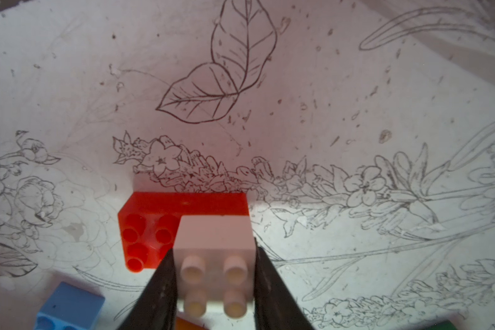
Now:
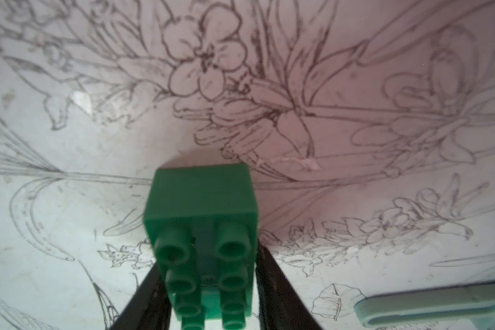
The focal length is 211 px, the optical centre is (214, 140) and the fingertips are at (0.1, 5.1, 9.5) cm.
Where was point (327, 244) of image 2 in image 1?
[472, 284]
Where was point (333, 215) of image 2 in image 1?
[467, 260]
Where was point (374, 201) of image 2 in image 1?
out of view
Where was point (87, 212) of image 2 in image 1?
[294, 285]
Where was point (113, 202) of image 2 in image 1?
[311, 275]
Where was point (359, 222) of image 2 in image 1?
[491, 262]
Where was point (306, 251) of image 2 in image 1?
[456, 294]
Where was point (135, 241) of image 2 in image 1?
[322, 303]
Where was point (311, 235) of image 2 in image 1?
[455, 278]
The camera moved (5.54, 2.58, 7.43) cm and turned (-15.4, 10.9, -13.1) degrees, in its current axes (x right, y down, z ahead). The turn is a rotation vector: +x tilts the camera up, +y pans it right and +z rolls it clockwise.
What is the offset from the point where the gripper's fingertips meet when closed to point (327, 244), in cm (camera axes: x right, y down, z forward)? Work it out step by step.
Same point in image 1: (472, 284)
Lens distortion: small, but non-square pixels can throw off triangulation
Depth ≈ 9.7 cm
Right of the camera ≈ 5.2 cm
Down from the camera ≈ 4.5 cm
Offset = (right, down, depth) - fingertips = (5.2, 4.5, 9.7) - (0.1, 5.1, 9.5) = (5.1, -0.6, 0.2) cm
Is that point where the fingertips would close? no
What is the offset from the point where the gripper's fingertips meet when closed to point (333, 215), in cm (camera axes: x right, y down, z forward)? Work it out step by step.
Same point in image 1: (467, 260)
Lens distortion: small, but non-square pixels can throw off triangulation
Depth ≈ 8.7 cm
Right of the camera ≈ 4.9 cm
Down from the camera ≈ 2.9 cm
Offset = (right, down, depth) - fingertips = (4.9, 2.9, 8.7) - (0.1, 5.1, 9.5) = (4.8, -2.2, -0.8) cm
Is that point where the fingertips would close? no
